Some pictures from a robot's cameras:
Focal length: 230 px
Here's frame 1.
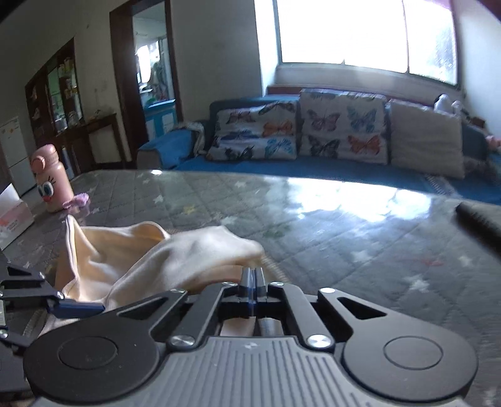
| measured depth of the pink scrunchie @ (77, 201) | 0.4m |
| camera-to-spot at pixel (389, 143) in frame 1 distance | 1.3m |
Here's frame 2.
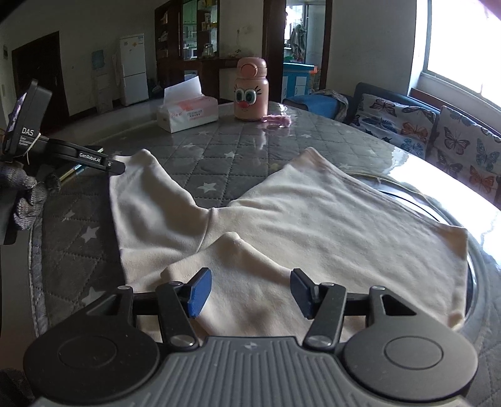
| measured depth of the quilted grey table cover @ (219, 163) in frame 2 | 0.3m |
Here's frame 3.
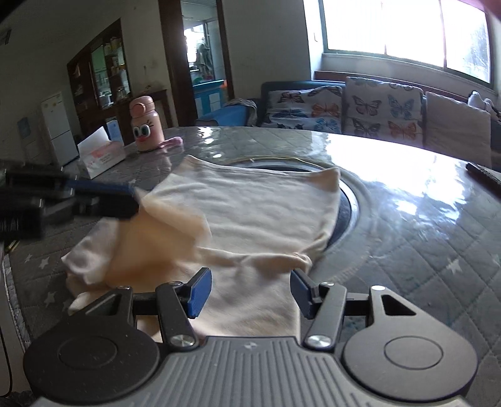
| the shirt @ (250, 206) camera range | 0.3m |
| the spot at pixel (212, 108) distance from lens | 3.3m |
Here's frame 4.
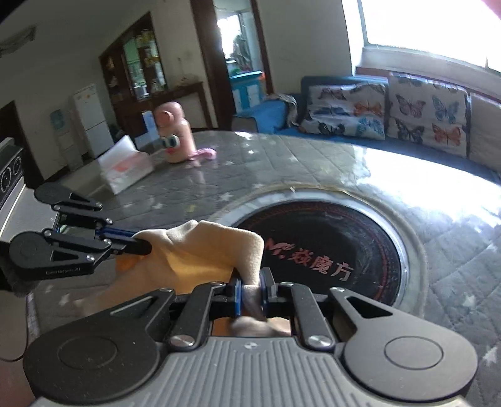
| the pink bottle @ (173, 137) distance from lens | 0.5m |
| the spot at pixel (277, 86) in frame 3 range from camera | 1.7m |
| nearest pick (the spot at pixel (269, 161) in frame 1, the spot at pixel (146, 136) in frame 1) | The spot at pixel (269, 161) in frame 1 |
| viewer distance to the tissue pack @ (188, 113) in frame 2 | 0.4m |
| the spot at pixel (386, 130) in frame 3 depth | 1.3m |
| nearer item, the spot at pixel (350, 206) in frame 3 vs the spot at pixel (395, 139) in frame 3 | The spot at pixel (350, 206) in frame 3 |
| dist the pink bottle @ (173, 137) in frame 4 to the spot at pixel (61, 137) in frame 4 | 4.5m |
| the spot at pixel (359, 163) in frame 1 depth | 1.3m |
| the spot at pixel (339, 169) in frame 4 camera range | 0.4m |
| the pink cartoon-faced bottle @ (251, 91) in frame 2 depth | 0.5m |
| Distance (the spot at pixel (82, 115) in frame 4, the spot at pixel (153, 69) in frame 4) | 1.7m |
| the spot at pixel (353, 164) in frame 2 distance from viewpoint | 0.4m |
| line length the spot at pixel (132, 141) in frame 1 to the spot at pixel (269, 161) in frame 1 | 1.8m |
